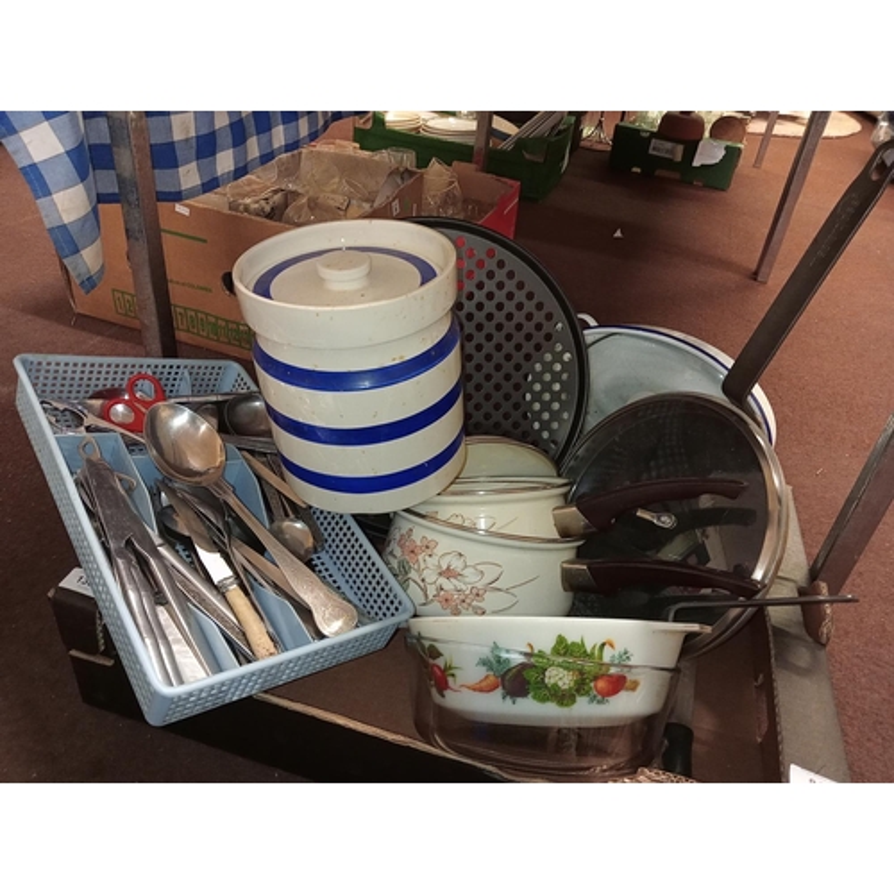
What is the true length of the metal ladle located at (206, 471), not its size in pixels?
A. 5.7 in B. 9.3 in
Answer: B. 9.3 in
What would a ruler say the perforated plastic basket is, lengthwise?
A. 3.8 in B. 7.1 in C. 13.2 in
Answer: C. 13.2 in
How far into the scene is the green plastic crate located at (503, 163), counting from the camera?
A. 89.7 in B. 360.8 in C. 44.7 in D. 179.9 in
Answer: A. 89.7 in
Width across the perforated plastic basket, please.
A. 12.7 in B. 8.5 in
Answer: B. 8.5 in
